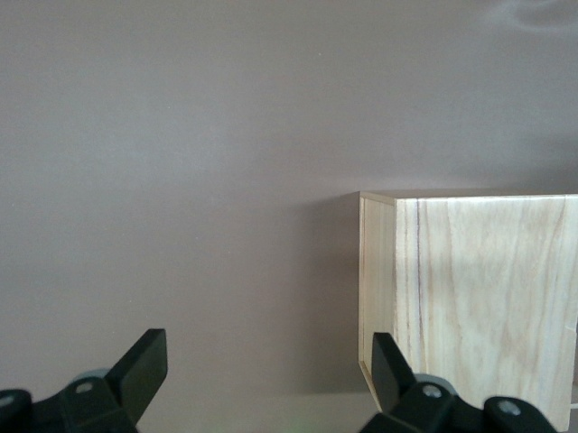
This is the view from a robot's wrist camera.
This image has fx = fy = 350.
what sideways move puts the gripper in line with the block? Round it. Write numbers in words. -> Twenty-five centimetres to the right
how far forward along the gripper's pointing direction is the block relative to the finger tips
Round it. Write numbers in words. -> Thirty centimetres
